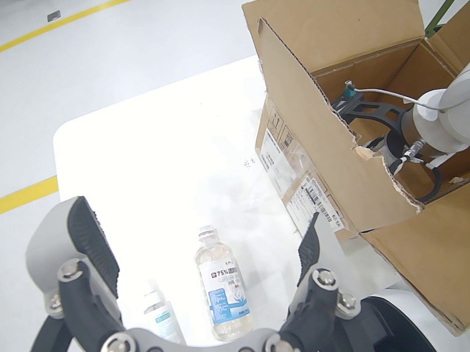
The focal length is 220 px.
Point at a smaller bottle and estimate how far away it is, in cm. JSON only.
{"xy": [159, 313], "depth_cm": 35.6}
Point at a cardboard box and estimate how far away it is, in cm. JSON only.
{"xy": [358, 28], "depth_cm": 31.5}
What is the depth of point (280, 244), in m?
0.41
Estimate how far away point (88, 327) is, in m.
0.07
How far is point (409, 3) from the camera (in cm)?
31.3
